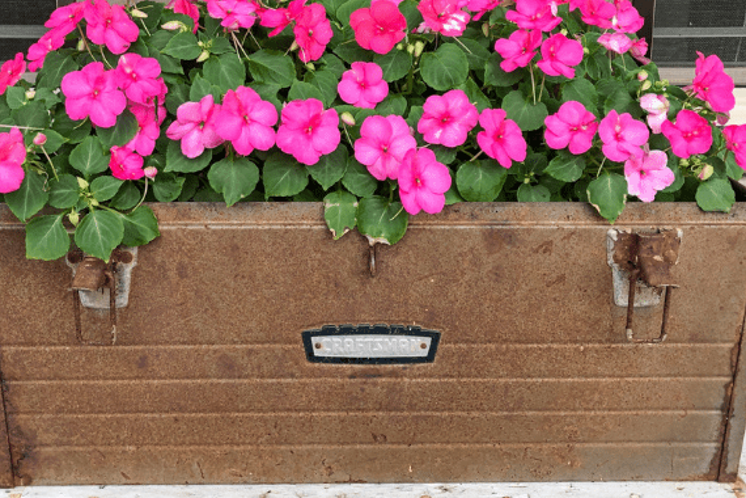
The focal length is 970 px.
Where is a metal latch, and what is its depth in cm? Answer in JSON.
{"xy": [643, 271], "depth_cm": 56.1}
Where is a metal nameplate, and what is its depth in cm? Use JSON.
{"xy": [371, 345], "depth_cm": 59.5}
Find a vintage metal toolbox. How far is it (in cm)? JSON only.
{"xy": [351, 307], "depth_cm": 59.0}
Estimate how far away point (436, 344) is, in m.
0.60
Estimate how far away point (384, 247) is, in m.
0.58
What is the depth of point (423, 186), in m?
0.55
